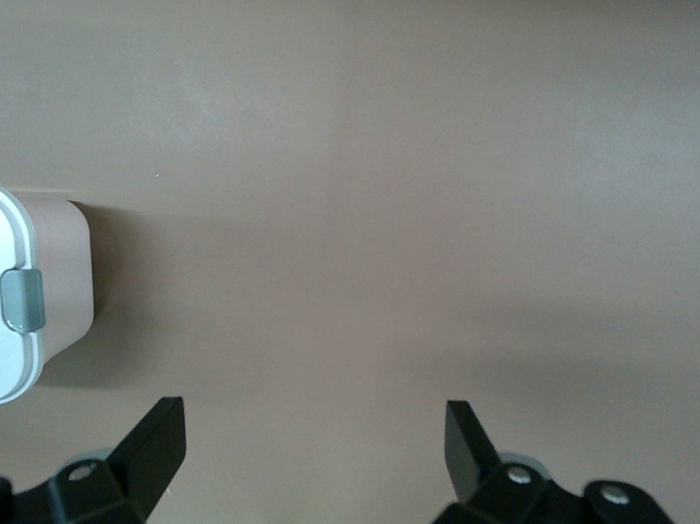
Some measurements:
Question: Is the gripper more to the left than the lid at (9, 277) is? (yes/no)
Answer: no

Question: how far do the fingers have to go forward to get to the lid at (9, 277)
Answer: 24.4 centimetres

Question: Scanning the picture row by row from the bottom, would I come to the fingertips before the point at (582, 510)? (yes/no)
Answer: no

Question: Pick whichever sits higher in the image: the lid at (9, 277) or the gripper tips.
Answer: the lid at (9, 277)

